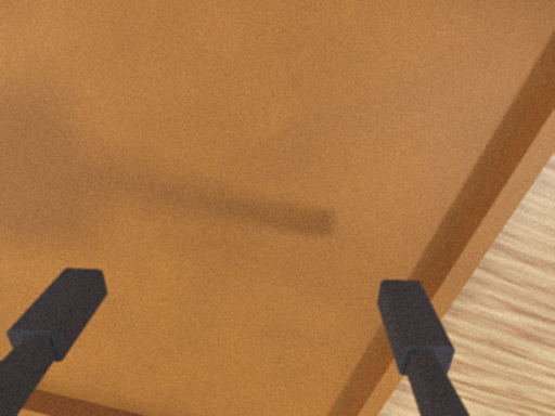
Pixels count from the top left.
* **depth reading for the point at (258,270):** 12.5 cm
* **the point at (139,392) depth value:** 15.0 cm
* **the tray at (258,186) distance from lens:** 11.3 cm
